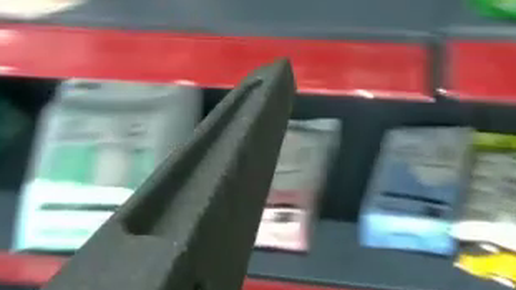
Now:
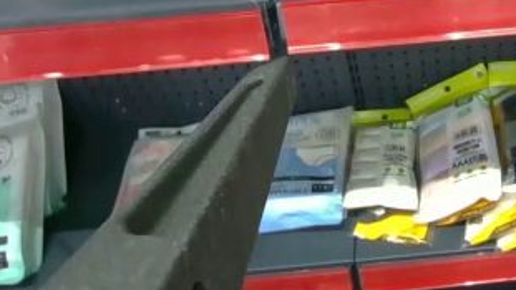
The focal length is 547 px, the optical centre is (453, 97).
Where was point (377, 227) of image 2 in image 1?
[484, 264]
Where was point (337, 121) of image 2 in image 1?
[456, 141]
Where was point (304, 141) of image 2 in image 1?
[419, 158]
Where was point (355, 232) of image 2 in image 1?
[461, 265]
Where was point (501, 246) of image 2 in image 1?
out of view
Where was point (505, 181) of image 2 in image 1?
out of view
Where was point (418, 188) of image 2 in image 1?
out of view
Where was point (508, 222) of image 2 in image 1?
out of view
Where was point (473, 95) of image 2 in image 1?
out of view
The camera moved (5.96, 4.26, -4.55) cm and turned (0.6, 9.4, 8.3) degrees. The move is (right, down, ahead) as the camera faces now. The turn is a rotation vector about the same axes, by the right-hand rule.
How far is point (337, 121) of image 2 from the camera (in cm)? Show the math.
Same point in image 1: (456, 141)
Lens distortion: small
With the camera's turn undone = (456, 141) rotated by (-0.6, -9.4, -8.3) degrees = (373, 153)
Parallax in x = 373 - 337 = 36 px
Pixels from centre = 373 - 453 = -80 px
Depth = (focal length × move right - pixels from centre × move ahead) / parallax = (547 × 5.96 - (-80) × (-4.55)) / 36 = (3260.12 - 364) / 36 = 2896.12 / 36 = 80.4 cm
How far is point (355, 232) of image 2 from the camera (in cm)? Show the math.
Same point in image 1: (461, 265)
Lens distortion: small
With the camera's turn undone = (461, 265) rotated by (-0.6, -9.4, -8.3) degrees = (396, 276)
Parallax in y = 276 - 232 = 44 px
Pixels from centre = 276 - 97 = 179 px
Depth = (focal length × move down - pixels from centre × move ahead) / parallax = (547 × 4.26 - 179 × (-4.55)) / 44 = (2330.22 - (-814.45)) / 44 = 3144.67 / 44 = 71.5 cm
